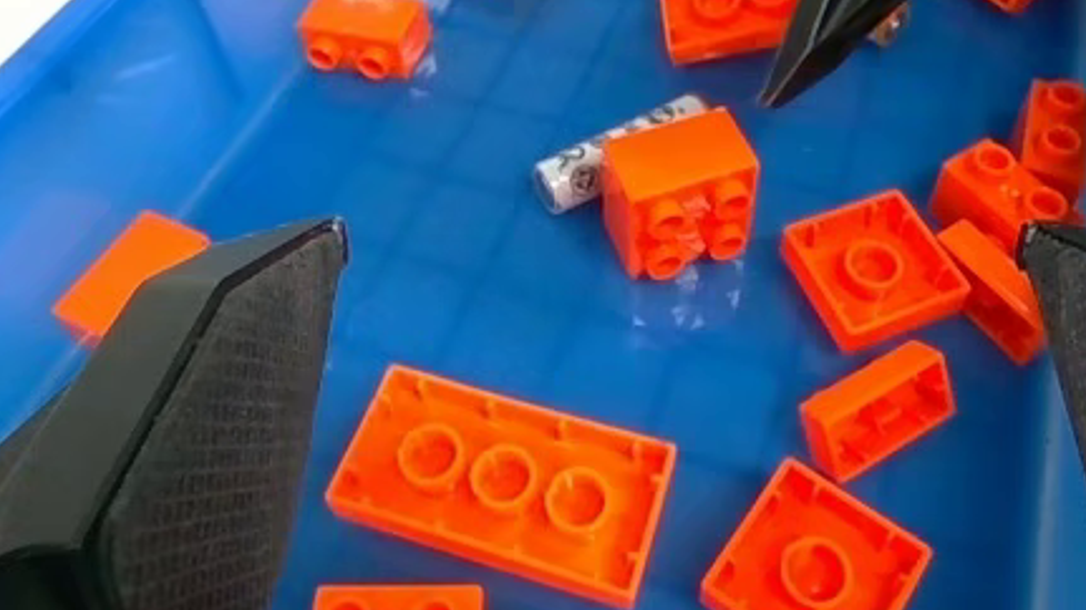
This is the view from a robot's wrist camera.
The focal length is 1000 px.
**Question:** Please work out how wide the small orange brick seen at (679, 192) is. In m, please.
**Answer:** Probably around 0.034 m.

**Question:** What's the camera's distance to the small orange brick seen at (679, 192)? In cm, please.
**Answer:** Depth: 20.5 cm.

